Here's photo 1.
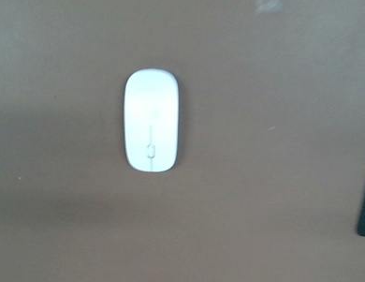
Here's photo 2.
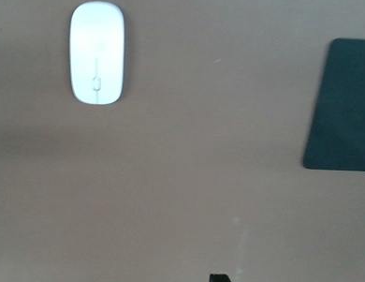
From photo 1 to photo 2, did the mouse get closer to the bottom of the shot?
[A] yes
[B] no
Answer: B
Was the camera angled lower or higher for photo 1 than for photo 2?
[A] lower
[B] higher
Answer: B
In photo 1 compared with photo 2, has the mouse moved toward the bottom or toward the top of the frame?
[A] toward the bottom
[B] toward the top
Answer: A
